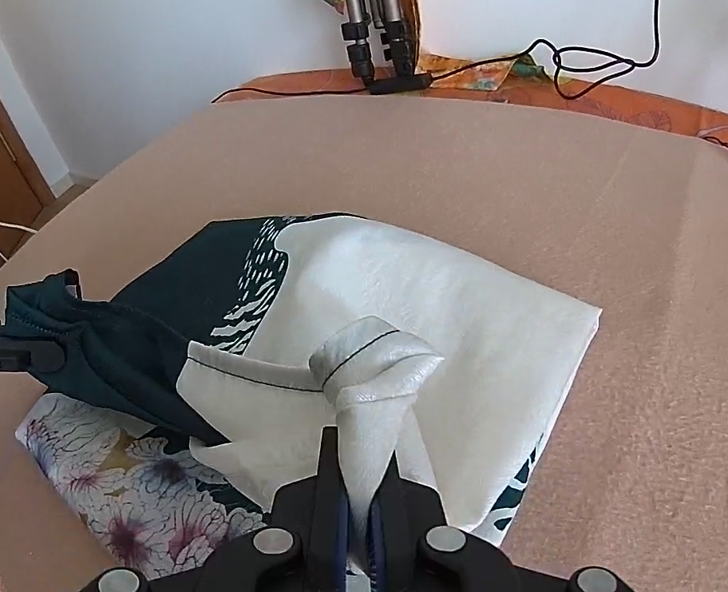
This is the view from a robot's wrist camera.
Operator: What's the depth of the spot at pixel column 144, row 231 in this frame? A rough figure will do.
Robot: 16 in
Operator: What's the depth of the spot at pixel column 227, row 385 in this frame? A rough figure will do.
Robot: 7 in
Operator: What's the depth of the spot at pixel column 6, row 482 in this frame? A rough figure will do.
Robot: 9 in
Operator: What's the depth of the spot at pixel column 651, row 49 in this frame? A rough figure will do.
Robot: 14 in
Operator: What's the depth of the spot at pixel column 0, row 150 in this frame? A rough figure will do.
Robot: 50 in
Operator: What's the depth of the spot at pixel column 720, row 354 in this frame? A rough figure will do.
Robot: 7 in
